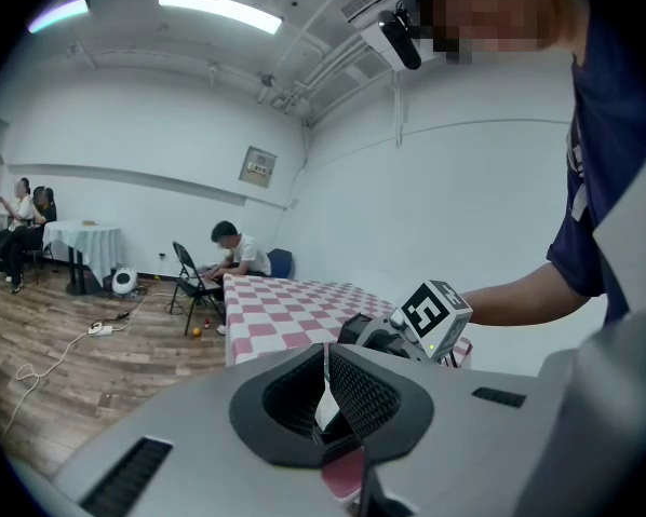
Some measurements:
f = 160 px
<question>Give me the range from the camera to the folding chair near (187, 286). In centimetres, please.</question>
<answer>119.8</answer>
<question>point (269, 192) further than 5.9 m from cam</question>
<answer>no</answer>
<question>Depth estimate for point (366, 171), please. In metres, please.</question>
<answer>1.422</answer>
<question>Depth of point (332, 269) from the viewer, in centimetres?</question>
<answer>163.9</answer>
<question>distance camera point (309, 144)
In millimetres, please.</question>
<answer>2533</answer>
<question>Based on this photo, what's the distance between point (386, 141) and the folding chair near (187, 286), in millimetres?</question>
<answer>2221</answer>
